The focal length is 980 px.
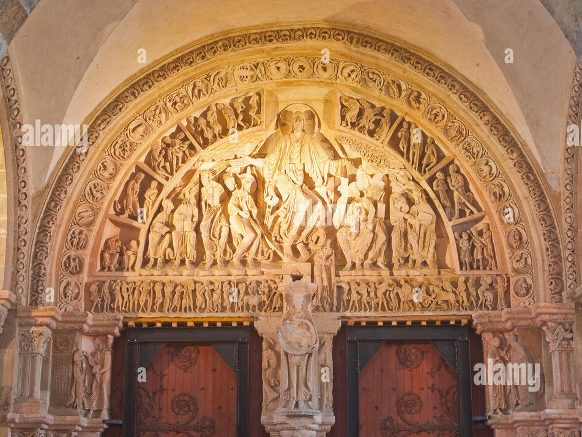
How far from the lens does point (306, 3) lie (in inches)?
442

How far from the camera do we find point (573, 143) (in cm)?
1031

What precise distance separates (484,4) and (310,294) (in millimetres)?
3644

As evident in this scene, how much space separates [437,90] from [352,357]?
3.26 meters

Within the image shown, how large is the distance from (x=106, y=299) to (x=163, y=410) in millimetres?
1414

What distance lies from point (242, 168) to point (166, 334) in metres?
2.15

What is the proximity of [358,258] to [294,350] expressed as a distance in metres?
1.34

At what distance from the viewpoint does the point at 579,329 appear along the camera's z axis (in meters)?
10.3

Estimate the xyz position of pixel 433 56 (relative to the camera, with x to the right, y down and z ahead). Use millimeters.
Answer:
(1667, -1895, 11432)

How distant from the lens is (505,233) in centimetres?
1104

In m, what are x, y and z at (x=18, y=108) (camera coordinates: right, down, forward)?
(-2.80, -1.13, 10.22)

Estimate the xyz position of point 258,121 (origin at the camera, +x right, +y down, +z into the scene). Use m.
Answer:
(-0.39, -1.16, 11.77)

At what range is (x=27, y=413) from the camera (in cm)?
1012

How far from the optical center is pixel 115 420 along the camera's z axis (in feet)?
35.9

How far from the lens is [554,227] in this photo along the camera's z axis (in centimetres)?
1074

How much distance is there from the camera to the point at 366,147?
38.3ft

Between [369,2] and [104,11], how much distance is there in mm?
2934

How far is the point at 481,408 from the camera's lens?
427 inches
